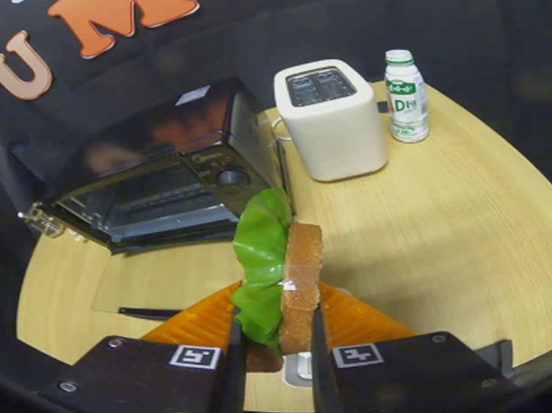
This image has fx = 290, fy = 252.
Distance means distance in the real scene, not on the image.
From the spot at 384,128 to the spot at 158,227 it is 0.419 metres.
Of the spot at 158,227 and the spot at 283,271, the one in front from the camera's view is the spot at 283,271.
Seen from the camera, the spot at 248,183 lies at a depth of 0.292 metres.
The distance from the camera to the spot at 219,297 is 0.125 metres.
From the camera's viewpoint, the closer of the spot at 384,128 and the spot at 253,156 is the spot at 253,156.
The distance between the lens and the spot at 307,1 is 0.460 metres.
